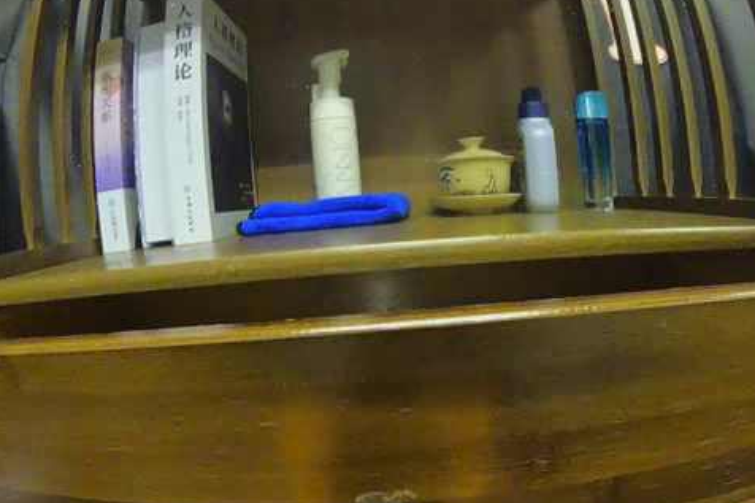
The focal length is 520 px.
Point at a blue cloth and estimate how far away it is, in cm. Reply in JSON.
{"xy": [324, 213], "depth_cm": 43.3}
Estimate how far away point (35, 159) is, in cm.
31.8
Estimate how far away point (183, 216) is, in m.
0.41
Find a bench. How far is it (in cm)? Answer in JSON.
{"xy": [390, 251], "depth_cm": 24.0}
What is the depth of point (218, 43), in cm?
40.5
